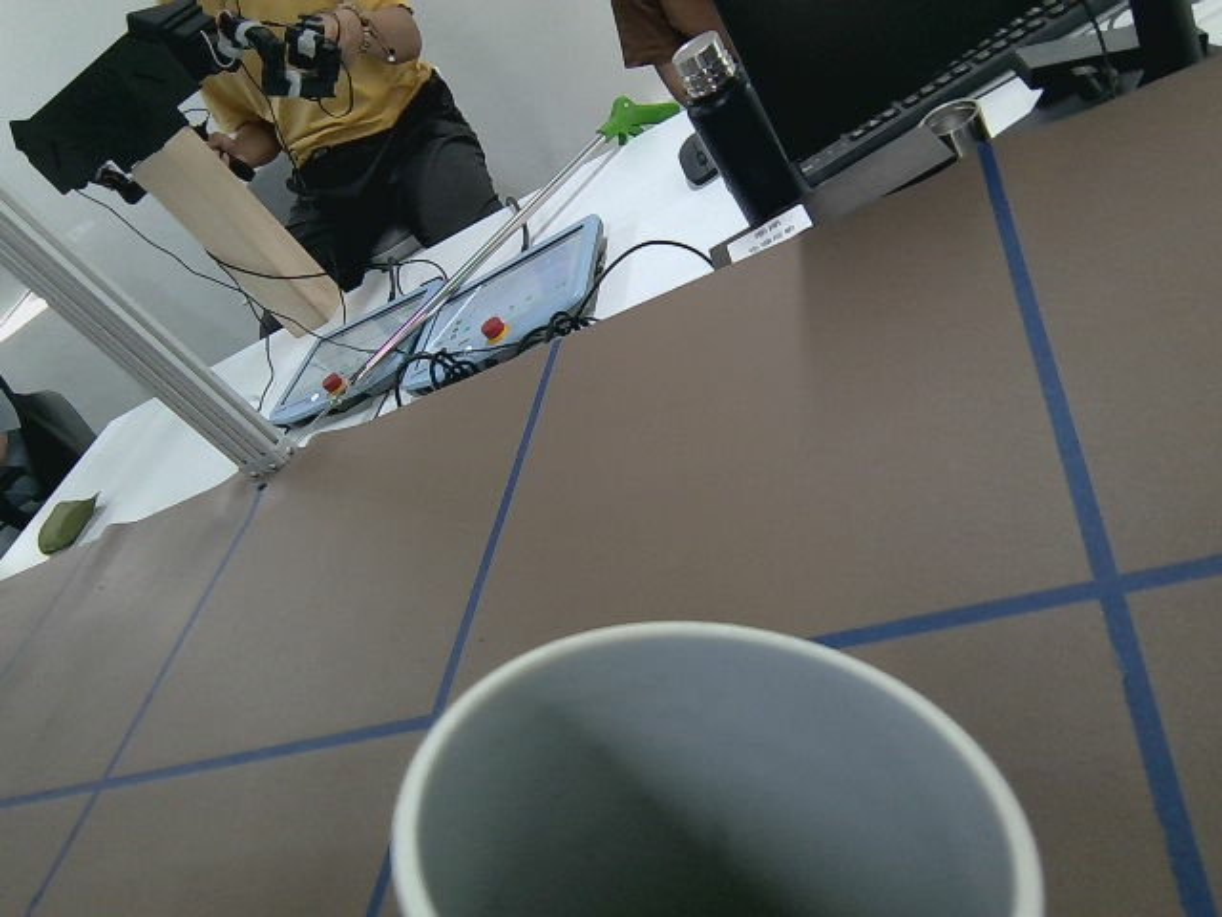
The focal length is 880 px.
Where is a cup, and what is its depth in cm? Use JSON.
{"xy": [684, 765], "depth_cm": 16.2}
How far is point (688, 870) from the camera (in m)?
0.17
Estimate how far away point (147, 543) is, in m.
1.10
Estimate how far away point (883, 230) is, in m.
0.67
